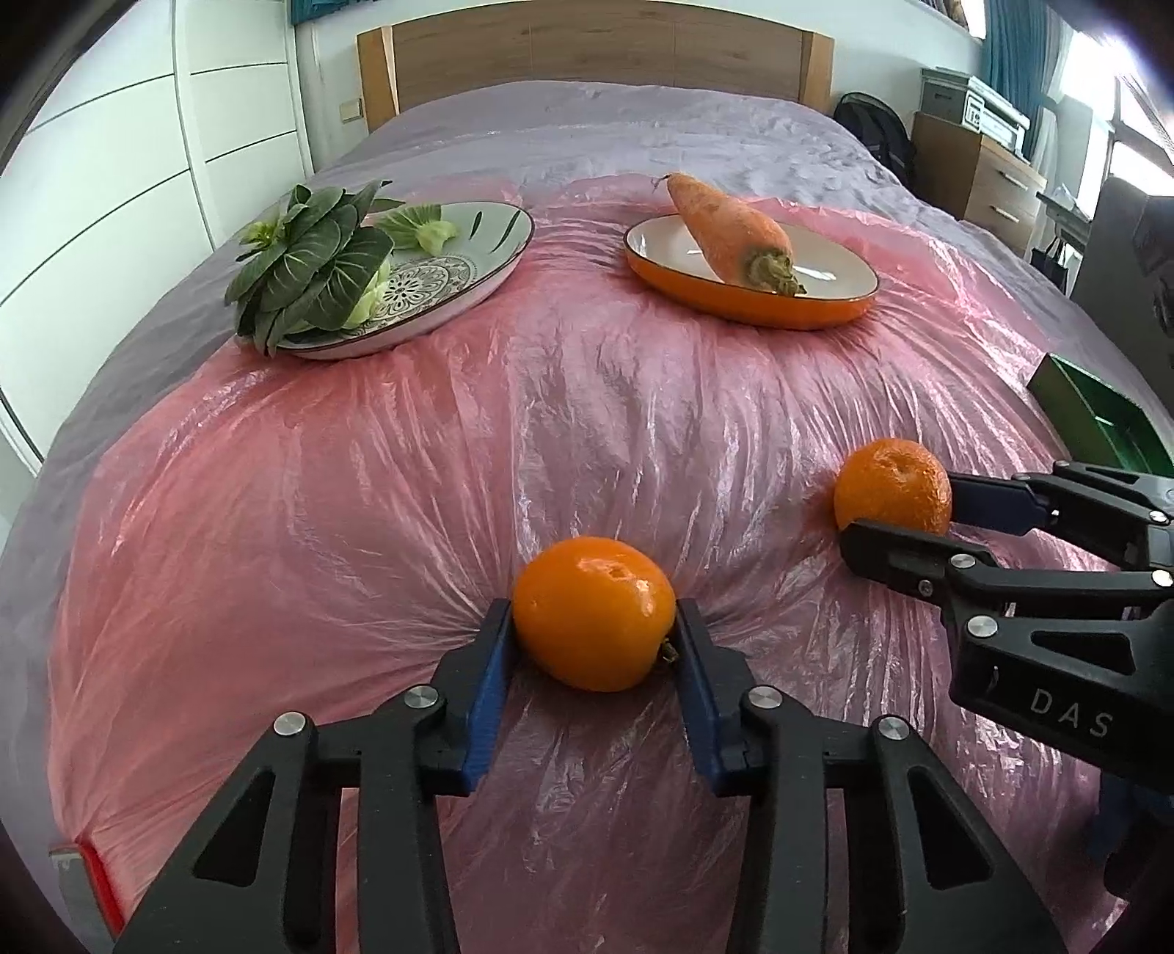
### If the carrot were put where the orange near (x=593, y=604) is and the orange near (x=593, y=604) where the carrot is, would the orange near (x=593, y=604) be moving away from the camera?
yes

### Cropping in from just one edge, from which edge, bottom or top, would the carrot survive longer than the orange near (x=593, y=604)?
bottom

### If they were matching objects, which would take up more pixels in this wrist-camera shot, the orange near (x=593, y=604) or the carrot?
the orange

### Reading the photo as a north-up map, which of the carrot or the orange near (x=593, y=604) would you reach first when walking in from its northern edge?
the carrot

